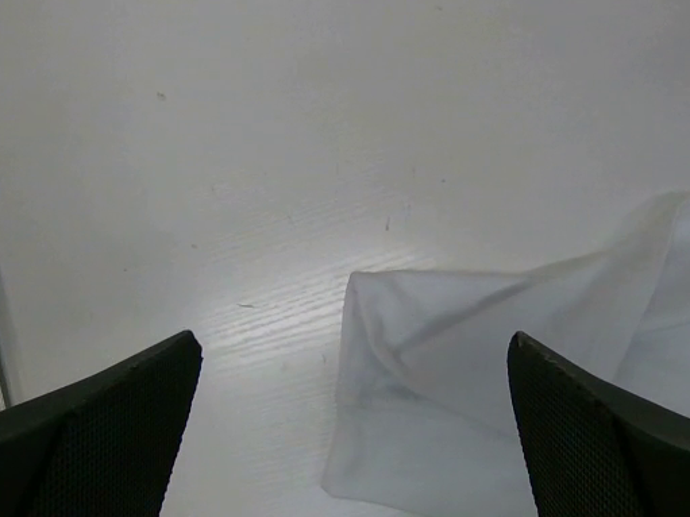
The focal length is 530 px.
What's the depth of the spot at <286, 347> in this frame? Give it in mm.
374 millimetres

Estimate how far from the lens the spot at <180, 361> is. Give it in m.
0.135 metres

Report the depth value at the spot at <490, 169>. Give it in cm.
36.9 centimetres

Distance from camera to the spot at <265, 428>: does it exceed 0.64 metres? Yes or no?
no

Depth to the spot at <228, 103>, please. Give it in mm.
396 millimetres

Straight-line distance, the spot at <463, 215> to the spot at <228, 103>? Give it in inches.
7.5 inches

